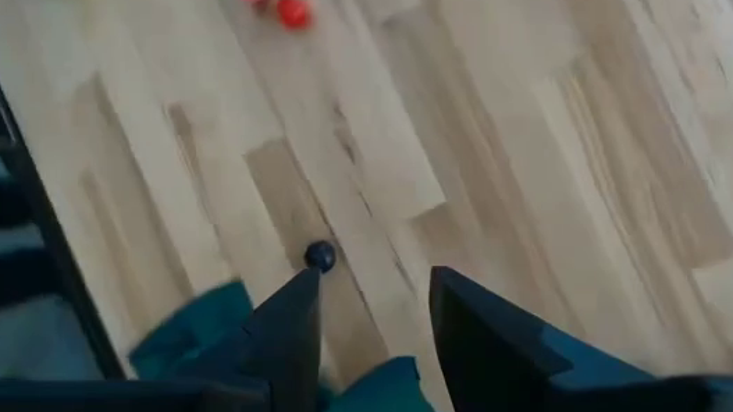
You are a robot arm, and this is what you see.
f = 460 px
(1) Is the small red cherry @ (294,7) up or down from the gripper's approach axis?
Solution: up
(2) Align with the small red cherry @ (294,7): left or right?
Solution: left
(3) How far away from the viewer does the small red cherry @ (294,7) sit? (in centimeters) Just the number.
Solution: 34.3
